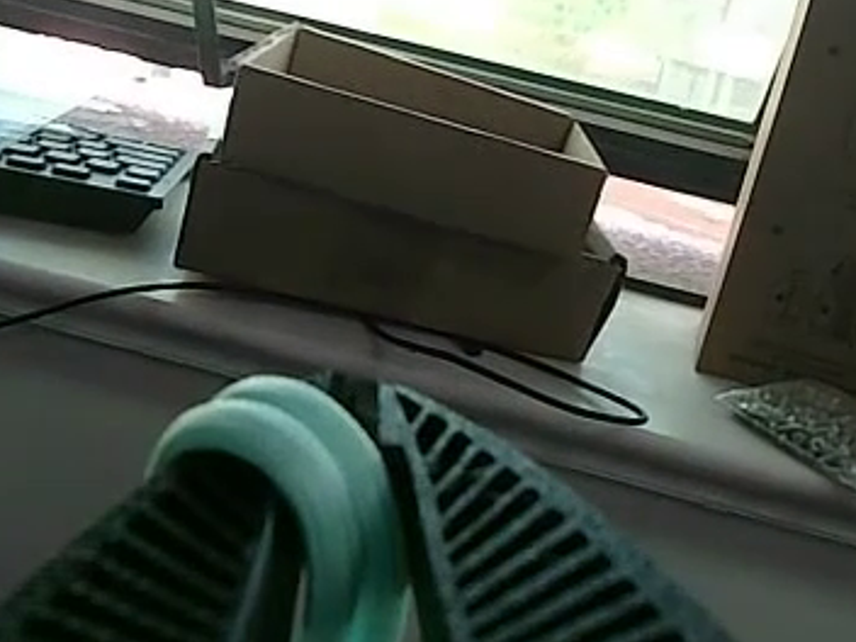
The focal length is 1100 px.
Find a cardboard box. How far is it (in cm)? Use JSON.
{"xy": [261, 232], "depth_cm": 48.1}
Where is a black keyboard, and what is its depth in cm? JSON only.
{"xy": [66, 173], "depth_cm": 54.0}
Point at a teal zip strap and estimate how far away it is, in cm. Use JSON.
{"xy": [305, 463], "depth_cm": 11.4}
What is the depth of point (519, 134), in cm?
62.4
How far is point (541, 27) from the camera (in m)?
0.918
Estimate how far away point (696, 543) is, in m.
0.481
